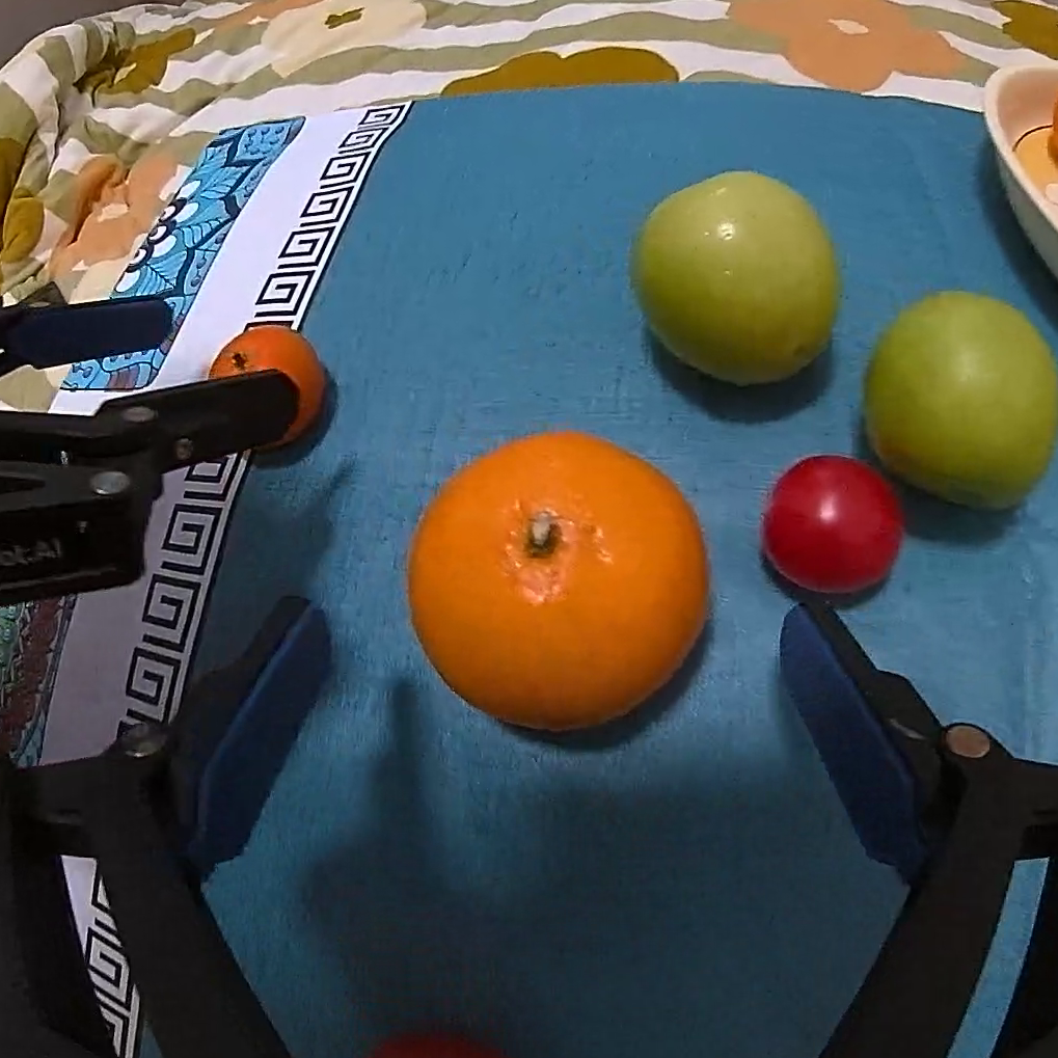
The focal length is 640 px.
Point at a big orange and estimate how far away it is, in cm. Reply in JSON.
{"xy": [558, 577], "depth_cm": 10.7}
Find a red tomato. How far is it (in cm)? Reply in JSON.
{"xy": [833, 523], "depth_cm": 12.5}
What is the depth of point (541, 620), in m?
0.106
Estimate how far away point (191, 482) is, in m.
0.190
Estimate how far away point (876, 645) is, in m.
0.132
